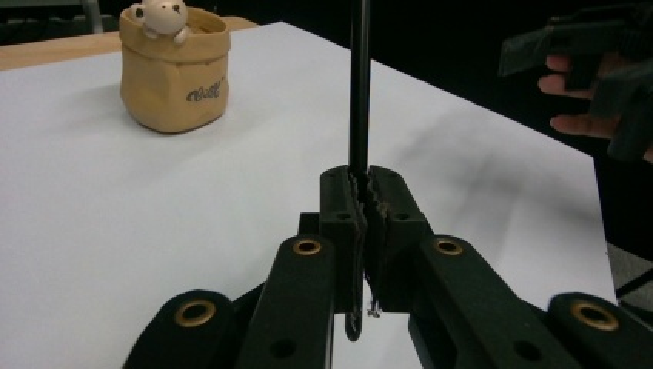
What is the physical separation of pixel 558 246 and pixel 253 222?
24.6 cm

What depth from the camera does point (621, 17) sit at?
9.35 inches

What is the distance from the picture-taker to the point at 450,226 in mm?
261

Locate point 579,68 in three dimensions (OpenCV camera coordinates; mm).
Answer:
(193, -89, 252)

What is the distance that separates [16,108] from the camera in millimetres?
251

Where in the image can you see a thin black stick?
(358, 93)

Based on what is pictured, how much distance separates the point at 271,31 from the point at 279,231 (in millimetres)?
404

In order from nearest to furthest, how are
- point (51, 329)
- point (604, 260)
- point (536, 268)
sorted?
point (51, 329)
point (536, 268)
point (604, 260)

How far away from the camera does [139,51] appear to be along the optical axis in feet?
0.757

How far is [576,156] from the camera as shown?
16.52 inches

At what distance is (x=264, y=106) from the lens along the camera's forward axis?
33.6cm

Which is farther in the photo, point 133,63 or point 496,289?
point 133,63

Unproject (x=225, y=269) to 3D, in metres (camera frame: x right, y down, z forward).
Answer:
(-0.057, 0.048, 0.188)

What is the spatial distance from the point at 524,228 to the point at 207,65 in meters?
0.289

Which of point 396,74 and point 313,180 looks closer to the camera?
point 313,180

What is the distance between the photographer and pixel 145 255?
0.183 meters

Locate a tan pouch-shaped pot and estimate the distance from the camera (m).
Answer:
[176,73], 0.239 m

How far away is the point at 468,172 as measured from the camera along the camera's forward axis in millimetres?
329

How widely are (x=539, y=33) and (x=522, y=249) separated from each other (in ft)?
0.535
